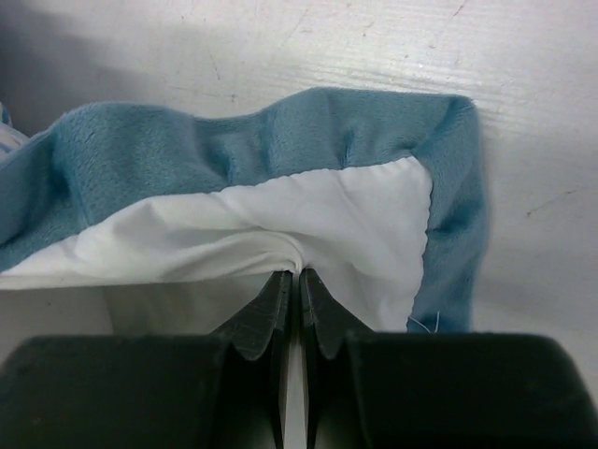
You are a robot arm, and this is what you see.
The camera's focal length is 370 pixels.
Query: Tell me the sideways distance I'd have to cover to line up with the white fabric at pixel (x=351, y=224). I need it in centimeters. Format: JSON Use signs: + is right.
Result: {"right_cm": 2.6}
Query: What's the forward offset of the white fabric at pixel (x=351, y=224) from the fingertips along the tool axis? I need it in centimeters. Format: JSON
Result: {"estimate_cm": 2.0}
